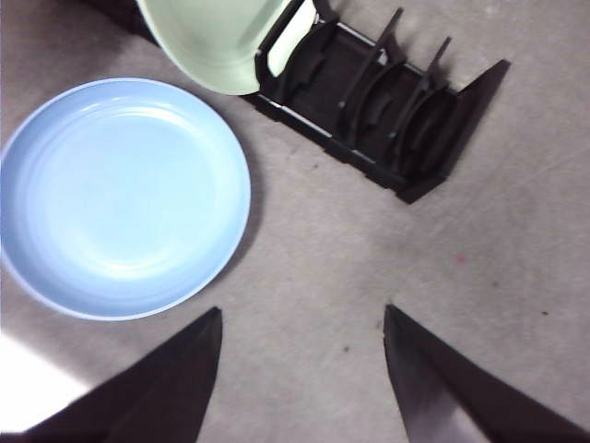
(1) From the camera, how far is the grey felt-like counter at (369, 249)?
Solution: 37.6 centimetres or so.
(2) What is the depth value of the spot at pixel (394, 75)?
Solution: Depth: 39.3 centimetres.
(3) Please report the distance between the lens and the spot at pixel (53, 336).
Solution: 33.3 centimetres, roughly.
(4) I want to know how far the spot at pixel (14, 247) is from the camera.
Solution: Maybe 32.2 centimetres.
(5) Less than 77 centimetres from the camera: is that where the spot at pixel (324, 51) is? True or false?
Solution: true
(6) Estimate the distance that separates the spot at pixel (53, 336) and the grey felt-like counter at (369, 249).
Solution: It comes to 27.1 centimetres.
